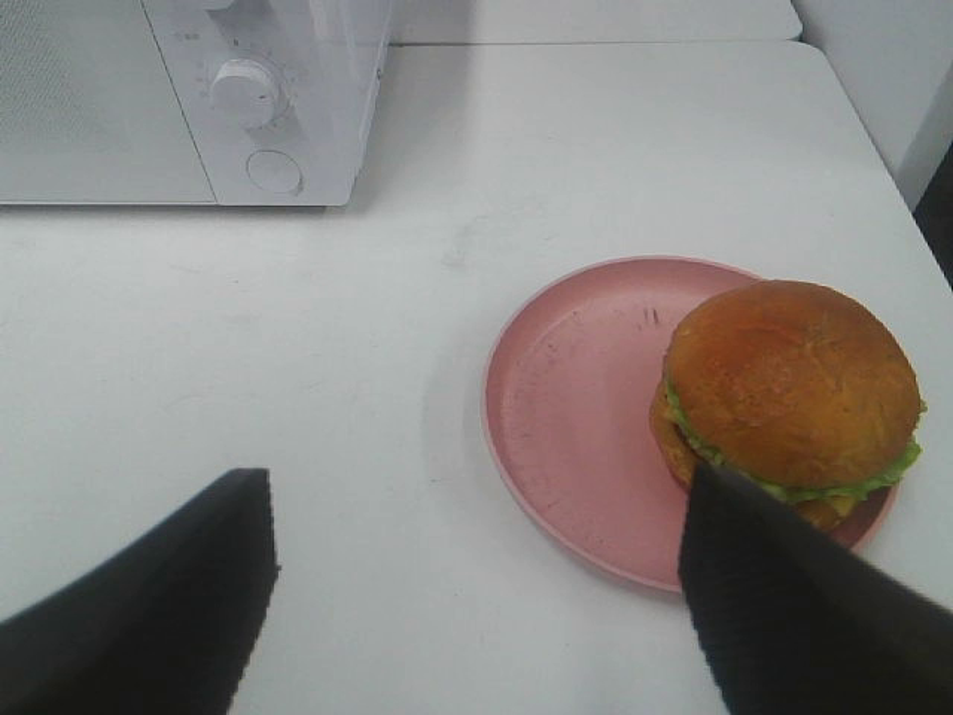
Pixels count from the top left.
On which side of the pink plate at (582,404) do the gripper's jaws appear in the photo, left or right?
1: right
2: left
2

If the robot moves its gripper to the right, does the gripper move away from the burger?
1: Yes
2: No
2

